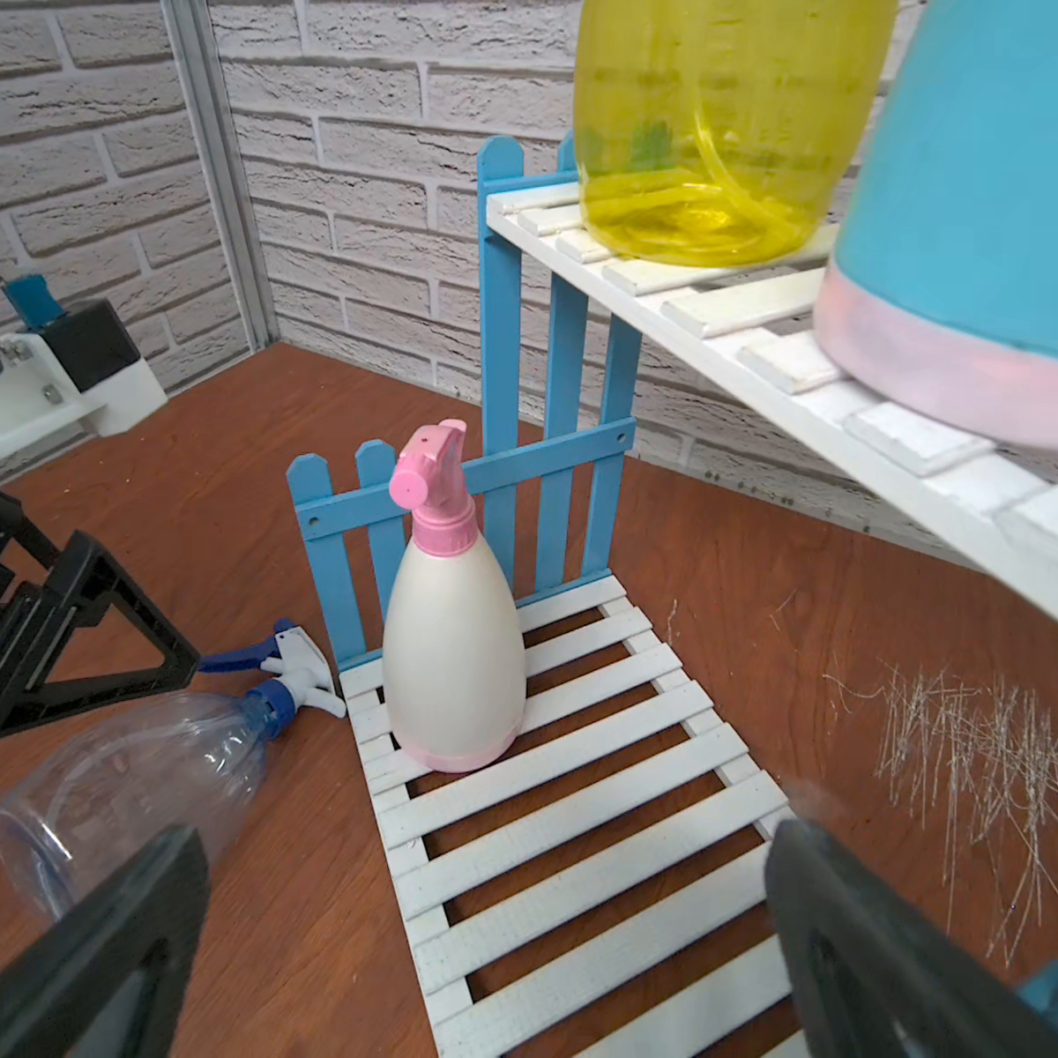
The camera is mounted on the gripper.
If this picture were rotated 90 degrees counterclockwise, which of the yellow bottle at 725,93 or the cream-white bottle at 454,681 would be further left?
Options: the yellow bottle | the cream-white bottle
the yellow bottle
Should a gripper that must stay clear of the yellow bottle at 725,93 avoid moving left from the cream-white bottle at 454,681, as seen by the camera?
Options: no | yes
no
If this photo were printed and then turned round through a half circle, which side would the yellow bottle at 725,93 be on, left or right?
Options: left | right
left
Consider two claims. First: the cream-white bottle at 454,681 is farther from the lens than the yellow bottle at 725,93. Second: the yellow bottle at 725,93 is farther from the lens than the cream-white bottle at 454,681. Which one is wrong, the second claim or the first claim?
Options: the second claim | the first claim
the second claim
